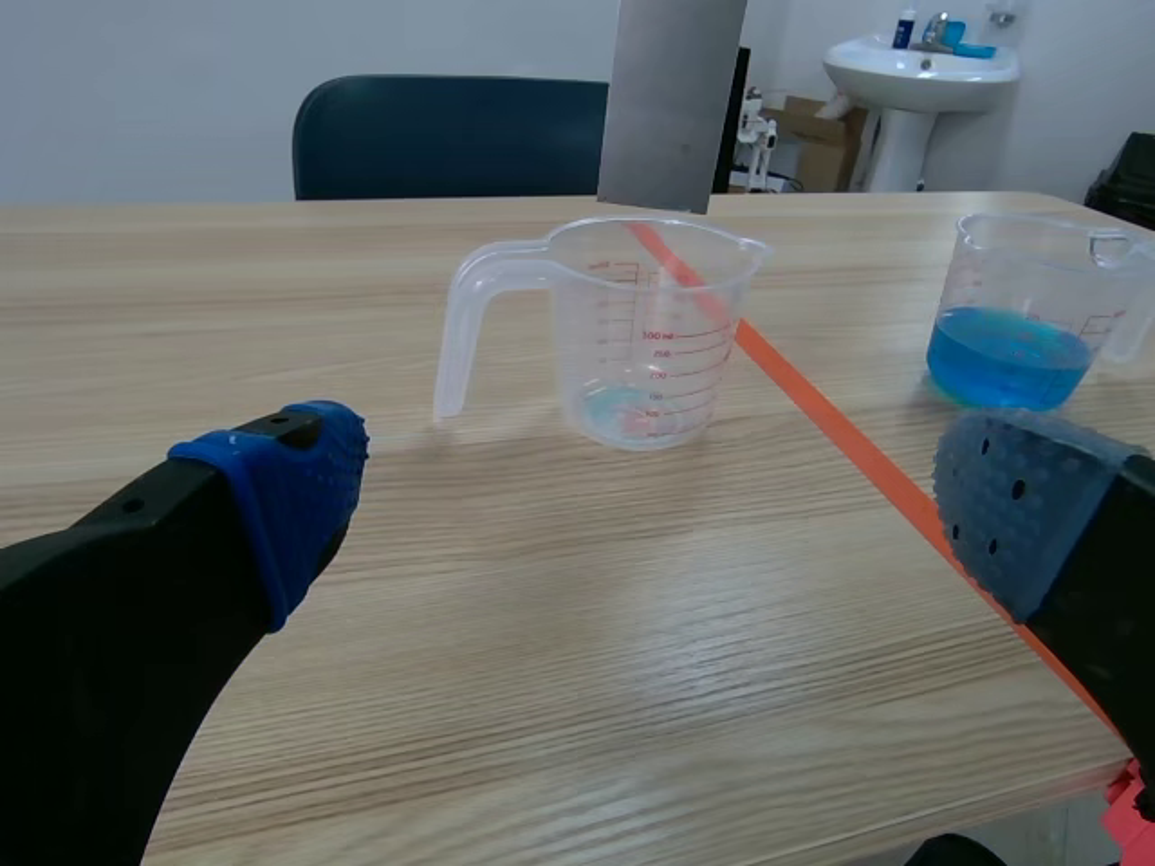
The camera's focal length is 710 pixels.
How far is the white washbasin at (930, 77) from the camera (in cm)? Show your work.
True size: about 56.2 cm
Edges: (824, 67), (1011, 85)
Apparent size = sqrt((1011 - 824)^2 + (85 - 67)^2) = 188 px
Distance from the camera = focal length * true size / apparent size = 710 * 56.2 / 188 = 212.2 cm
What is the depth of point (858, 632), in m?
0.25
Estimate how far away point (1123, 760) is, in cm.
21.8
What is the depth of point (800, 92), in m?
2.56
